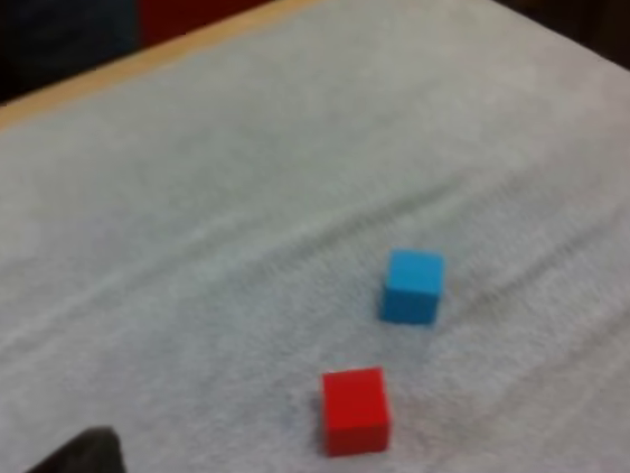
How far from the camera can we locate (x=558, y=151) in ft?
1.969

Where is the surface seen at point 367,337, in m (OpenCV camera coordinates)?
(0.036, 0.070, 0.471)

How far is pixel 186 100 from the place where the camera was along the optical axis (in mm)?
655

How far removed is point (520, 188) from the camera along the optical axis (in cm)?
56.9

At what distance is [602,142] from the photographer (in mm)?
607

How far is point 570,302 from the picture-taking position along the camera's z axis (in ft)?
1.600

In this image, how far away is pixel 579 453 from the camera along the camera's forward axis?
1.351ft

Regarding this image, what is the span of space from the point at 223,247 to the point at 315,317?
3.85 inches

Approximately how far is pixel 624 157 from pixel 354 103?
24.8 centimetres

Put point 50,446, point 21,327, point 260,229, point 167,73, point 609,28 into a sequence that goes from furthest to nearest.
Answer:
point 609,28
point 167,73
point 260,229
point 21,327
point 50,446

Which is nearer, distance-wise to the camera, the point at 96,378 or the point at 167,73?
the point at 96,378

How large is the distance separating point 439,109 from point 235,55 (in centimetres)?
21.8

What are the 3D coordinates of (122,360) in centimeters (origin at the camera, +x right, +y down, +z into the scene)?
(-12.8, 8.3, 46.1)

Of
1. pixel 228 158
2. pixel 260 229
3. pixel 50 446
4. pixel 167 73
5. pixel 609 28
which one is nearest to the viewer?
pixel 50 446

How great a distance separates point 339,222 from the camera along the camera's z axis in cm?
54.5

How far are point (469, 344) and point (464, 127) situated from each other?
239mm

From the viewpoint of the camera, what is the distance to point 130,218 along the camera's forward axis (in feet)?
1.806

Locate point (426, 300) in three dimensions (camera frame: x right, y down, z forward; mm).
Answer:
(76, 43, 457)

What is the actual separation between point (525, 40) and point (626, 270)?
12.45 inches

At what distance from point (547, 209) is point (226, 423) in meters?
0.308

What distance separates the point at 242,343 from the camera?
469 mm

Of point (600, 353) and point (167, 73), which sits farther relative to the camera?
point (167, 73)

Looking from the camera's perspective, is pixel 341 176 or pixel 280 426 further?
pixel 341 176
